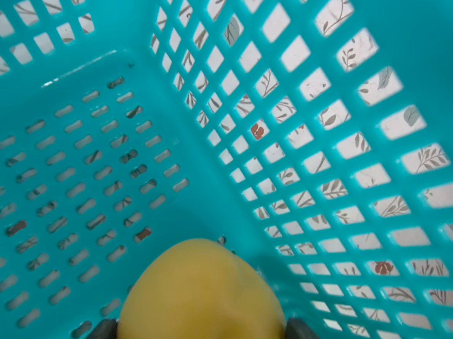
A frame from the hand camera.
Vertical direction in the photo, the yellow potato at <197, 278> to the teal basket at <443, 86>: up.
Relative to the teal basket at <443, 86>, the gripper is on the left.
Moving the teal basket at <443, 86> over to the yellow potato at <197, 278> requires a horizontal shift in the frame to the left.
Distance to the camera of the yellow potato at <197, 278>, compared with the teal basket at <443, 86>: farther.
